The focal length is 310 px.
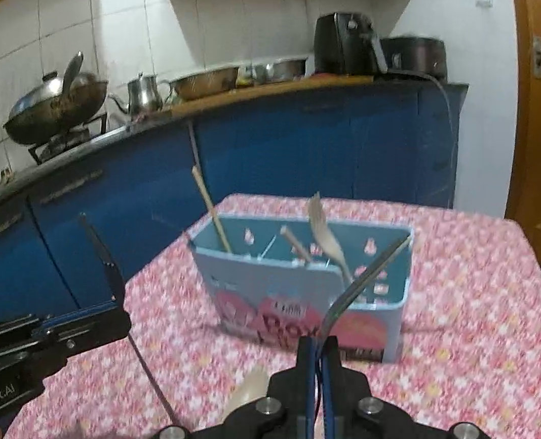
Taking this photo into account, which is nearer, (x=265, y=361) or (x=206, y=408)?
(x=206, y=408)

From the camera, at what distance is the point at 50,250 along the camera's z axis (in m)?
0.53

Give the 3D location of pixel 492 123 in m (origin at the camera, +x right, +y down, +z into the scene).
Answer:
(0.981, -0.490, 1.112)

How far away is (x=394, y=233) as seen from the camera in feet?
0.80

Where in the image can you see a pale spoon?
[246,394]

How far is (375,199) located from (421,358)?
87.5 cm

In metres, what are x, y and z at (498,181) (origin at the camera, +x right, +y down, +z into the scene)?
(1.058, -0.227, 1.181)

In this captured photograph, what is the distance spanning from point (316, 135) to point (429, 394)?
2.425 ft

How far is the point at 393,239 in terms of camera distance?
24.6cm

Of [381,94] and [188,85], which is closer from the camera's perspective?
[188,85]

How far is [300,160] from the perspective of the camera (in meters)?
0.83

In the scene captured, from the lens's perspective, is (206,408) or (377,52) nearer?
(206,408)

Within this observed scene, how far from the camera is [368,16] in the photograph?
1386 mm

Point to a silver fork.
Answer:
(365, 280)

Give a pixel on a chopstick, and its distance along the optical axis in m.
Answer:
[213, 214], 0.313 m

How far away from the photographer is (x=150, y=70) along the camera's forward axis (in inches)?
38.52

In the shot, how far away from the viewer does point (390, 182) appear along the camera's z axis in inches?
42.43

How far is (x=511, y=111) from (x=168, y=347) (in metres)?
1.49

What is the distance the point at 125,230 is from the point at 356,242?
53.2cm

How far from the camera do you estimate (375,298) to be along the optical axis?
0.28 meters
